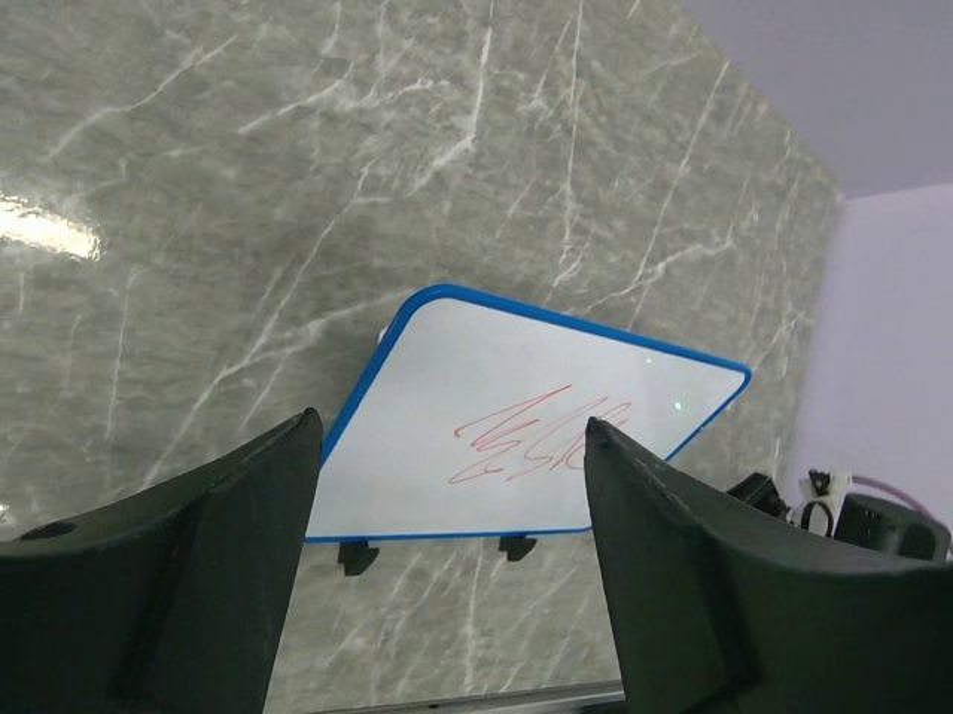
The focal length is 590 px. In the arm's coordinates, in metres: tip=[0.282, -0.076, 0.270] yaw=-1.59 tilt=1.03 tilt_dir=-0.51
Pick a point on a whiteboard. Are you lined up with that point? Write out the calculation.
Whiteboard: at (454, 439)
Going straight down, the gripper lands at: (203, 379)
Gap right in the picture ≈ 0.122 m
Gap up in the picture ≈ -0.035 m
Picture right, in the arm's axes = (cos(yaw), sin(yaw)) = (cos(-1.59), sin(-1.59)) = (-0.019, -1.000)
Picture up, in the arm's axes = (-sin(yaw), cos(yaw)) = (1.000, -0.019)
Move = gap right * picture right + gap up * picture up = 0.122 * (-0.019, -1.000) + (-0.035) * (1.000, -0.019) = (-0.037, -0.121) m
Target = tip + move = (0.282, -0.076) + (-0.037, -0.121) = (0.245, -0.197) m
Distance to move = sqrt((-0.037)^2 + (-0.121)^2) = 0.127 m
Lined up (within 0.02 m)? 0.127 >= 0.02, so no
